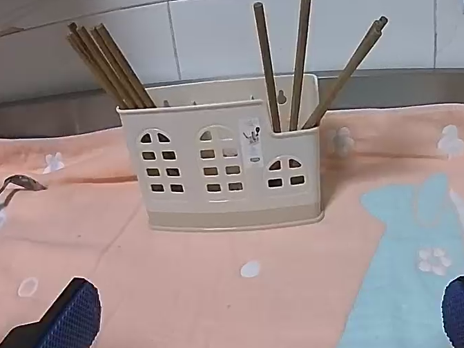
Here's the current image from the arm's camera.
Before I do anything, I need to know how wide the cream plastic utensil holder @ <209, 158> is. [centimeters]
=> About 18.8 cm.
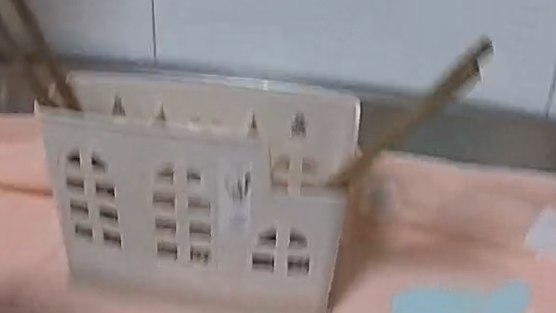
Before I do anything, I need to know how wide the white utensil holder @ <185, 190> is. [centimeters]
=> About 18.5 cm.
